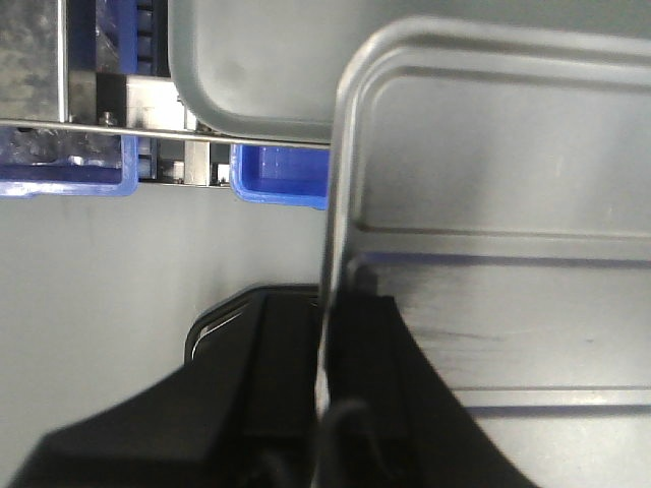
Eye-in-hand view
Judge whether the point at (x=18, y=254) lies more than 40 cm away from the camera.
Yes

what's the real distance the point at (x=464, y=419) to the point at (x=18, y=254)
~114.5 cm

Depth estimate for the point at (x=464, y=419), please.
~7.3 cm

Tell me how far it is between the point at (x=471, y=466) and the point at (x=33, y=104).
~25.2 cm

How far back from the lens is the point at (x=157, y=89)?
~28.0 cm

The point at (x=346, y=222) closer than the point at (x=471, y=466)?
No

